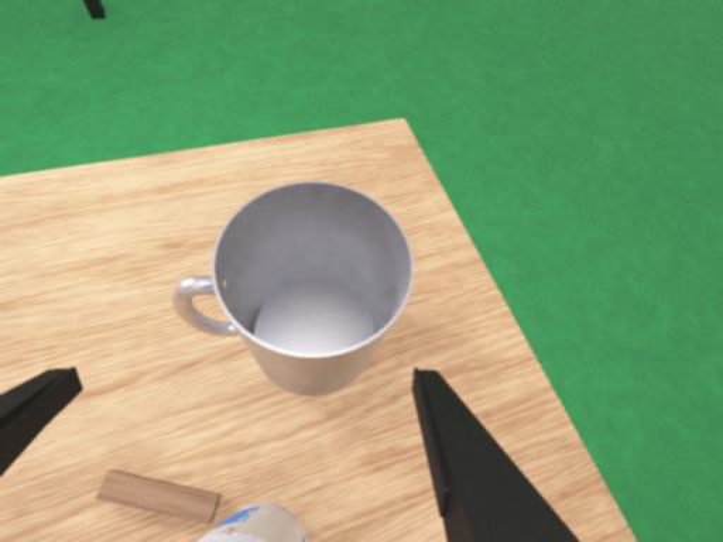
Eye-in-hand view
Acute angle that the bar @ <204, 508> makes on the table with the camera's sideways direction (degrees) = 12
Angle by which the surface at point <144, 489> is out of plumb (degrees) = 90
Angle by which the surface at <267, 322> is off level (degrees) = 0
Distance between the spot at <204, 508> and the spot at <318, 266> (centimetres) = 16.6
